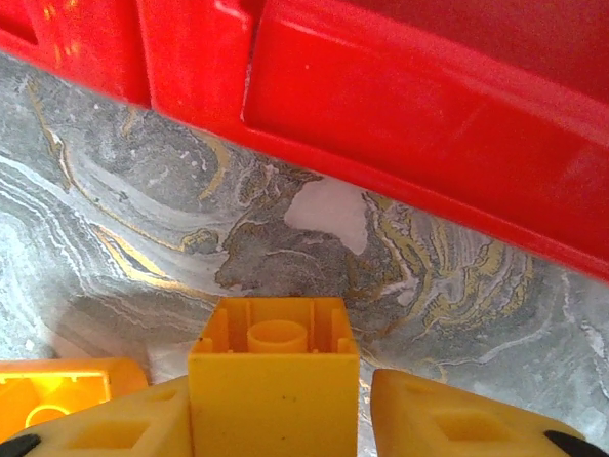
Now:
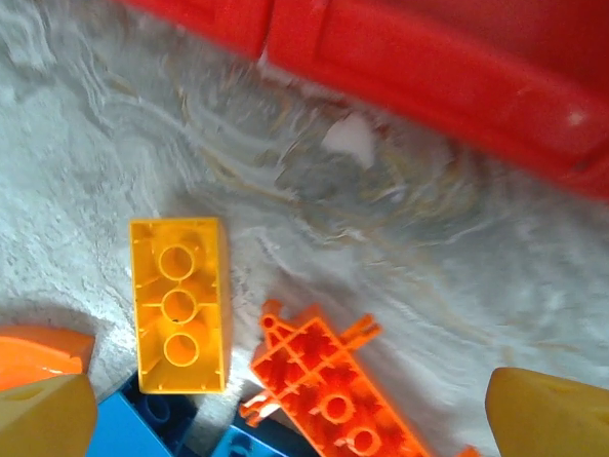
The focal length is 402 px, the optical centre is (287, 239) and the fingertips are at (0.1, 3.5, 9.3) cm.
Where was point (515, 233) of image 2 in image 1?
[583, 346]
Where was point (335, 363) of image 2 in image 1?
out of view
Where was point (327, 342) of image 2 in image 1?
out of view
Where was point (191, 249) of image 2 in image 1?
[72, 409]
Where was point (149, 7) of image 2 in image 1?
out of view
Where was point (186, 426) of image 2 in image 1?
out of view
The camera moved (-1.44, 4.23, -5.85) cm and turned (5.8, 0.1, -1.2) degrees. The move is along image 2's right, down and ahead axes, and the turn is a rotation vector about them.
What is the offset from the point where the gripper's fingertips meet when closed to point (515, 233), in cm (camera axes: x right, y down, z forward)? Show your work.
In image 1: (583, 346)
Lens distortion: small
With the camera's turn undone = (583, 346) rotated by (-5.8, -0.1, 1.2) degrees = (589, 397)
Shift in y = 397 − 233 = 164 px
Pixels from centre = 397 − 239 = 158 px
Depth = (focal length × move down − pixels from centre × move ahead) ÷ shift = (402 × 4.23 − 158 × (-5.85)) ÷ 164 = (1700.46 − (-924.3)) ÷ 164 = 2624.76 ÷ 164 = 16.0 cm
Right of the camera = (x − centre x) × depth ÷ focal length = (515 − 287) × 16.0 ÷ 402 = 9.1 cm
Down from the camera = (y − centre y) × depth ÷ focal length = (233 − 239) × 16.0 ÷ 402 = -0.2 cm
Offset = (right, down, depth) − fingertips = (9.1, -0.2, 16.0) − (0.1, 3.5, 9.3) = (9.0, -3.7, 6.7) cm
Would closing now pinch that exact spot? no
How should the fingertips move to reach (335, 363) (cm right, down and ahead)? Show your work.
In image 1: out of view, so can't triangulate
Estimated depth ≈ 14.4 cm
Right of the camera = (x − centre x) × depth ÷ focal length = (335 − 287) × 14.4 ÷ 402 = 1.7 cm
Down from the camera = (y − centre y) × depth ÷ focal length = (363 − 239) × 14.4 ÷ 402 = 4.4 cm
Offset = (right, down, depth) − fingertips = (1.7, 4.4, 14.4) − (0.1, 3.5, 9.3) = (1.6, 0.9, 5.1) cm
Would closing now pinch that exact spot? no
